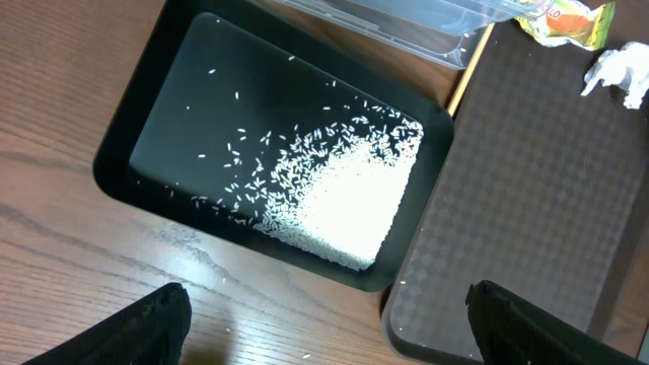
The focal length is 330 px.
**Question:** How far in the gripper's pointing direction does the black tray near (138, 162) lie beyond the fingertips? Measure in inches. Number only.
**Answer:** 7.8

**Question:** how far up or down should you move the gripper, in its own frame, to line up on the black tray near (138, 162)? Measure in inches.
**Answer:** down by 1.6

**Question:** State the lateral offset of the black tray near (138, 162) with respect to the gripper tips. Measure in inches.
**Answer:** left by 6.6

